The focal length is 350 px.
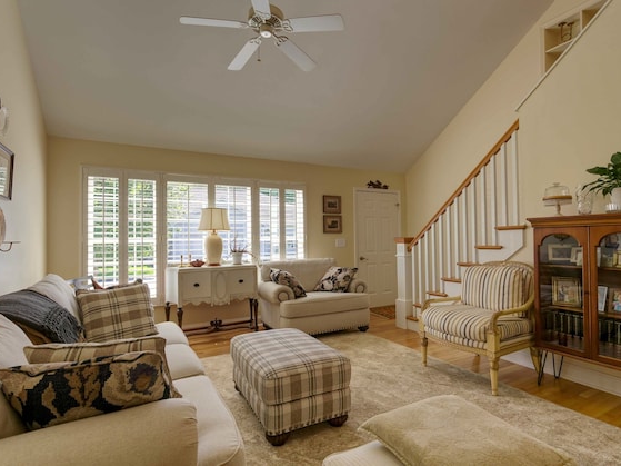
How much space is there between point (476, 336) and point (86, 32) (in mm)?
4041

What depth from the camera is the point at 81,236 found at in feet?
13.1

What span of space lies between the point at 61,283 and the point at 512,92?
16.7 ft

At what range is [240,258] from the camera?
4.61m

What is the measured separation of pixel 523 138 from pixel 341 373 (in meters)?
2.73

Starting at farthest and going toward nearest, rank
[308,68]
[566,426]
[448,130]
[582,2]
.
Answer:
[448,130] → [582,2] → [308,68] → [566,426]

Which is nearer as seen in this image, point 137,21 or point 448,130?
point 137,21

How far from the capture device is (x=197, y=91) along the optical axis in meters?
3.78

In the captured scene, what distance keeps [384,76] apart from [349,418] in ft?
12.0

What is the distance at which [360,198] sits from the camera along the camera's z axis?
5.77m

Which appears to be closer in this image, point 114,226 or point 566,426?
point 566,426

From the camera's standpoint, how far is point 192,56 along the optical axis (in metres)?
3.38

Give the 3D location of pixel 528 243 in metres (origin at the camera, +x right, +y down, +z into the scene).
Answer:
(1.97, 0.09, 3.05)

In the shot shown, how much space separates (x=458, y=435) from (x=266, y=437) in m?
1.29

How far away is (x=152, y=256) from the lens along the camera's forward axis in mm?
4319

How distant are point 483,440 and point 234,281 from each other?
11.7 feet

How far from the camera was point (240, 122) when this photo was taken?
4325mm

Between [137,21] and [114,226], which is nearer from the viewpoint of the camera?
[137,21]

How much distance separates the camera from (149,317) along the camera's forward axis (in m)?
2.56

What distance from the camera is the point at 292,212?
5221 millimetres

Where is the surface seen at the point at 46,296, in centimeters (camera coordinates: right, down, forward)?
(-145, 35, 196)

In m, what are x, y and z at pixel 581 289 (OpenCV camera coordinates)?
(2.02, 0.42, 2.51)

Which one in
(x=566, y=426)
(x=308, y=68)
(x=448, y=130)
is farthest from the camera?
(x=448, y=130)
